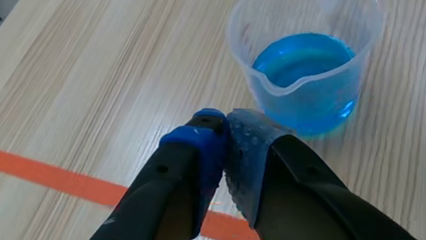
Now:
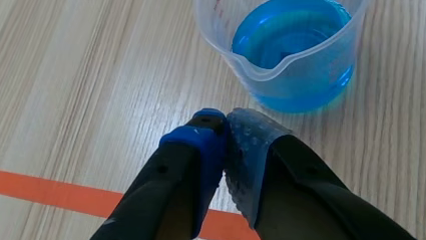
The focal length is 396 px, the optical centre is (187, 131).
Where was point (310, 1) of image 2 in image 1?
[323, 42]
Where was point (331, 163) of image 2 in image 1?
hidden
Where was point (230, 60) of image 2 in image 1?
[250, 76]
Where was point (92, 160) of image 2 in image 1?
[110, 157]
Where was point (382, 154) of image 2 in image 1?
[373, 180]
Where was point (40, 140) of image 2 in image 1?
[63, 133]
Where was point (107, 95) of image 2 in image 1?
[131, 102]
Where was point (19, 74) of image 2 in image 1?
[51, 74]
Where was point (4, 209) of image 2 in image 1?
[20, 191]
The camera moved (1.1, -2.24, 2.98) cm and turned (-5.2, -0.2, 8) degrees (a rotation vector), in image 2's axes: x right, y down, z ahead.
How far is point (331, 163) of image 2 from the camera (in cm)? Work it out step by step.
Match in image 1: hidden, so can't triangulate
Depth by eye ≈ 24.4 cm
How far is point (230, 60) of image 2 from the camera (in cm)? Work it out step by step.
Match in image 1: (250, 76)
Lens distortion: small
Corrected for the turn = (250, 76) rotated by (5.2, 0.2, -8) degrees = (242, 30)
Shift in y = 30 - 60 = -30 px
Pixels from centre = 30 - 131 = -101 px
Depth = (focal length × move down - pixels from centre × move ahead) / shift = (396 × (-2.24) - (-101) × 2.98) / (-30) = (-887.04 - (-300.98)) / (-30) = -586.06 / (-30) = 19.5 cm
